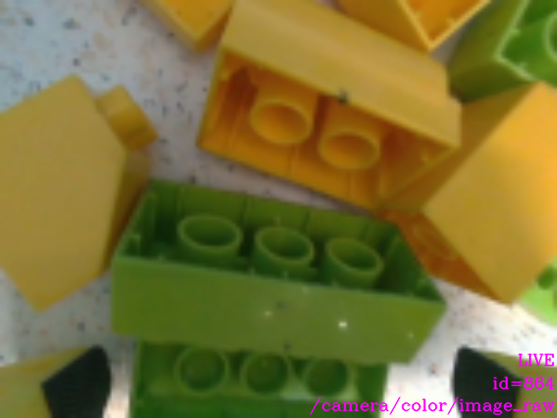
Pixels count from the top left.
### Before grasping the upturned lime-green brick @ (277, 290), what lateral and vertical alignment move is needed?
Left 1 mm, up 31 mm.

